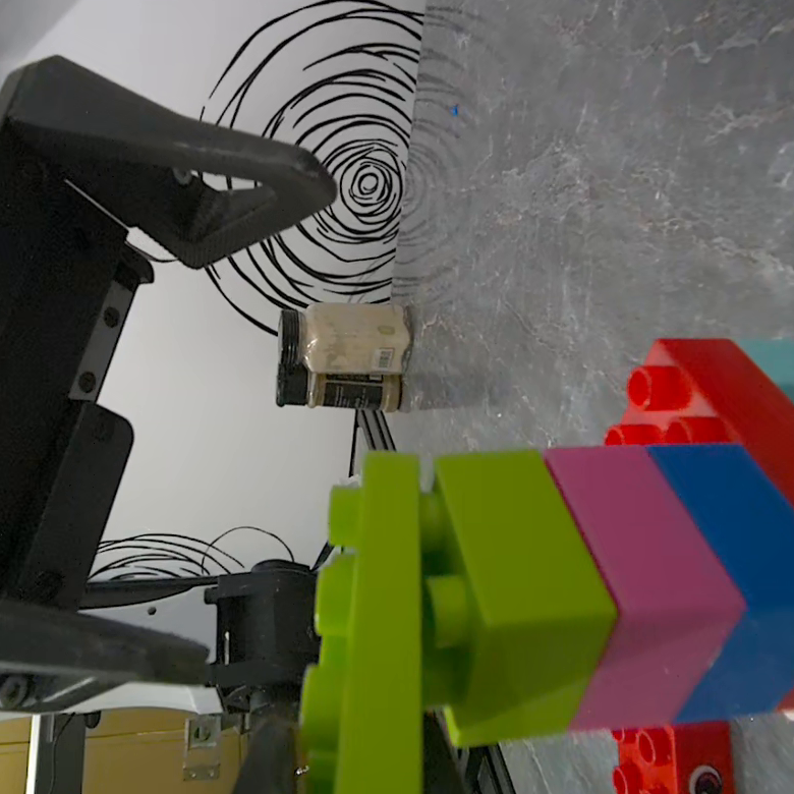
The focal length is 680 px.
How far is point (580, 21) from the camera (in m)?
0.300
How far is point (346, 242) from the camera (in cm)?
68.8
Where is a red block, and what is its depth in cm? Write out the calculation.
Location: (676, 764)
Edge pixels: (614, 792), (734, 782)
Apparent size = √((734 − 614)² + (792 − 782)²) = 120 px
True size ≈ 3.6 cm
Distance from the camera = focal length × true size / apparent size = 680 × 3.6 / 120 = 20.4 cm
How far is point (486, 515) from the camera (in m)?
0.107
